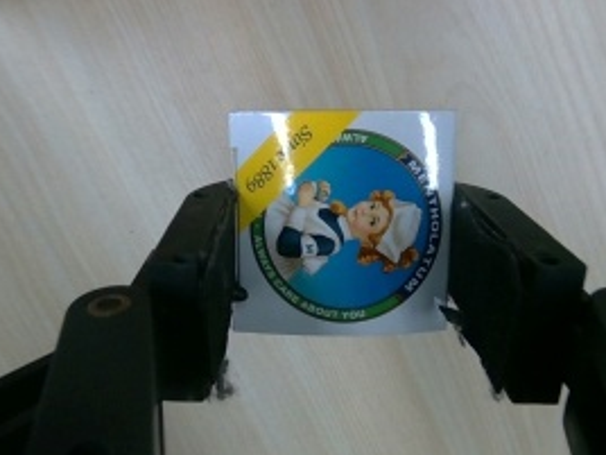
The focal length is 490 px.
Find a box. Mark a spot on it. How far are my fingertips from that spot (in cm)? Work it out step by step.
Where the fingertips would meet: pixel (336, 218), depth ≈ 11.2 cm
Box: pixel (342, 173), depth ≈ 9.7 cm
Forward = object depth - fingertip depth = 9.7 - 11.2 = -1.5 cm
Right of the fingertips ≈ 0.0 cm
Down from the fingertips ≈ -1.0 cm
Straight-line distance = √(forward² + right² + down²) = √((-1.5)² + 0.0² + (-1.0)²) = 1.8 cm
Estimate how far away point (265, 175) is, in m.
0.100
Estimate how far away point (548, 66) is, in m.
0.208
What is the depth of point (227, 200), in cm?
9.5
